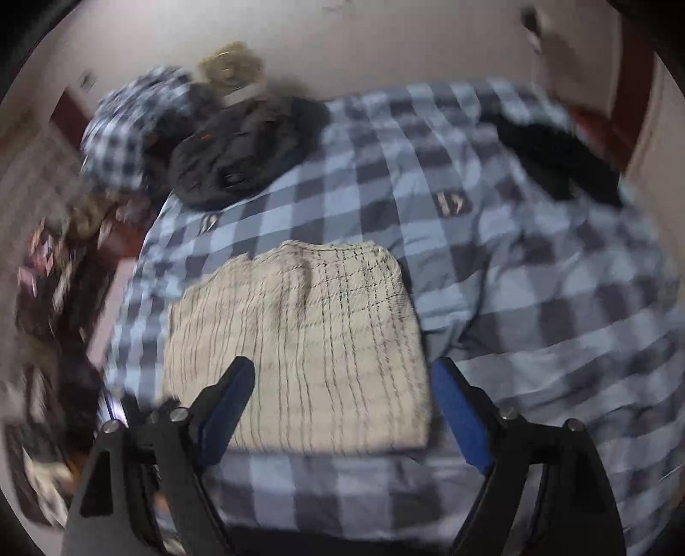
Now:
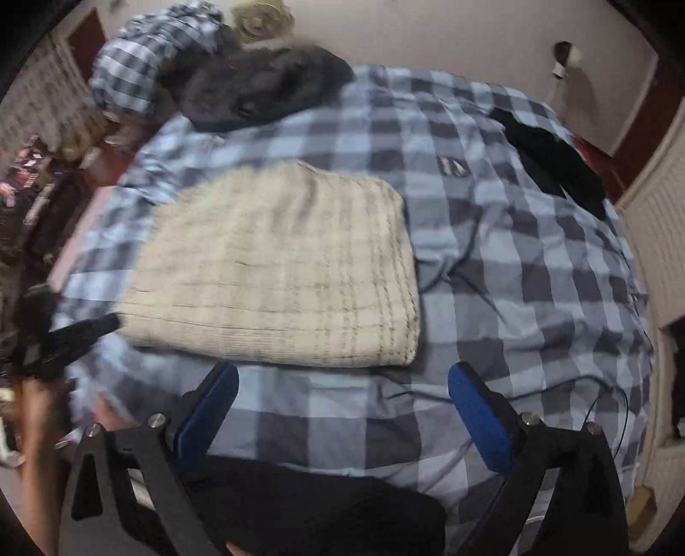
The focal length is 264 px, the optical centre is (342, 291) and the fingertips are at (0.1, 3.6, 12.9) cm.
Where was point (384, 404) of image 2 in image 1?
[404, 479]
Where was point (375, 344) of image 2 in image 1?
[387, 434]
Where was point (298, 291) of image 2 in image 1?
[309, 390]
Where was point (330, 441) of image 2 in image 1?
[360, 512]
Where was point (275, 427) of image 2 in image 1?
[311, 504]
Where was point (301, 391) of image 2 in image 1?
[328, 474]
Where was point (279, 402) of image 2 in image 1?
[311, 483]
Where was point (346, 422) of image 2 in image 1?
[371, 496]
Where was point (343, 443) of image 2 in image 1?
[371, 513]
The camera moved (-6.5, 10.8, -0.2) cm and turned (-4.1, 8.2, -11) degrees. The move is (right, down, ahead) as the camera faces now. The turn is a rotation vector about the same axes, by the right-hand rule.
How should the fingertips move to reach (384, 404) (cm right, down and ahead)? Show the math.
Match in image 1: (404, 479)
Lens distortion: large, but it has little effect on this depth
Without the rotation = (404, 479) rotated by (4.1, -8.2, 11) degrees = (331, 454)
Disparity in x = 331 - 384 = -53 px
Pixels from centre = 331 - 342 = -11 px
Depth = (focal length * move right - pixels from centre * move ahead) / disparity = (264 * (-6.5) - (-11) * (-0.2)) / (-53) = (-1716 - 2.2) / (-53) = -1718.2 / (-53) = 32.4 cm
Right of the camera ~ 5.6 cm
Down from the camera ~ 15.1 cm
From the fingertips = (right, down, depth) - fingertips = (5.6, 15.1, 32.4) - (0.1, 3.6, 12.9) = (5.5, 11.5, 19.5) cm
Would the fingertips close on that exact spot? no
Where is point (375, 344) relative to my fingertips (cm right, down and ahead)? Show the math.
Match in image 1: (387, 434)
Lens distortion: too large to triangulate
Estimated depth ~ 33.3 cm
Right of the camera ~ 4.3 cm
Down from the camera ~ 6.9 cm
From the fingertips = (right, down, depth) - fingertips = (4.3, 6.9, 33.3) - (0.1, 3.6, 12.9) = (4.2, 3.3, 20.4) cm
Would the fingertips close on that exact spot? no
